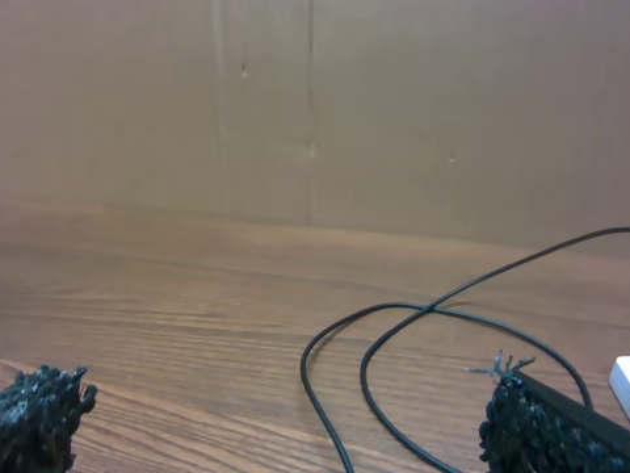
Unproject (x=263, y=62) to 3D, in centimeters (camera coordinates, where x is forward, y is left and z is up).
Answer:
(58.0, 7.1, 23.9)

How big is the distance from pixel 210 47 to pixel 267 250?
29.6cm

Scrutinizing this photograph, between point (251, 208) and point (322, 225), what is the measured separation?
118 millimetres

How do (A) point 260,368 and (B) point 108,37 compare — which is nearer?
(A) point 260,368

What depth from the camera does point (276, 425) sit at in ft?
1.064

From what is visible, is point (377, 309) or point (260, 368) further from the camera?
point (377, 309)

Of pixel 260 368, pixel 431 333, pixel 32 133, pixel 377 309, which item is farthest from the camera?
pixel 32 133

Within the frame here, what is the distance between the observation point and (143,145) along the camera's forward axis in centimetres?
68.3

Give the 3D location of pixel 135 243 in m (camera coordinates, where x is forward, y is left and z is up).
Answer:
(0.619, 0.267, -0.011)

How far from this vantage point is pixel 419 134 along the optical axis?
568mm

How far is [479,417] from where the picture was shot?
0.330 meters

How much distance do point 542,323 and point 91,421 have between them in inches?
16.59

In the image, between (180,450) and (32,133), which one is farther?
(32,133)

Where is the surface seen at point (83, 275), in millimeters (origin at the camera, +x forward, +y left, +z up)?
(535, 301, -50)

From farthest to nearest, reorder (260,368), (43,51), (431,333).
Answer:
(43,51)
(431,333)
(260,368)

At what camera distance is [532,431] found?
83 millimetres

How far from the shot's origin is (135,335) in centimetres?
42.0

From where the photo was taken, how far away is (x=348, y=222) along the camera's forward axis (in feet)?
2.118

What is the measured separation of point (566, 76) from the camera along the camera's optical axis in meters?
0.501

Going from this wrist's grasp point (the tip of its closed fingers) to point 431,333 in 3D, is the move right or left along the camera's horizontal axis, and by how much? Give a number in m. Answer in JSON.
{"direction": "right", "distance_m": 0.119}

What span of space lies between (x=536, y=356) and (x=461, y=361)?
68 mm

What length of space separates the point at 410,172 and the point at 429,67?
0.444ft

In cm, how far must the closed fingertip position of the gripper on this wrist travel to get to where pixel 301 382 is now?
28.4

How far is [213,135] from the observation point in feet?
2.114

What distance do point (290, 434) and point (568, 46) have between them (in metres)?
0.499

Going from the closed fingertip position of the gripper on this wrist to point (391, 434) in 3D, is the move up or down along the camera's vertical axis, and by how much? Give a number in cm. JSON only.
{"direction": "down", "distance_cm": 11.0}

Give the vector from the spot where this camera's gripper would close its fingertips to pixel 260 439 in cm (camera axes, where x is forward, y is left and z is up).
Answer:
(21.7, 3.4, -11.5)
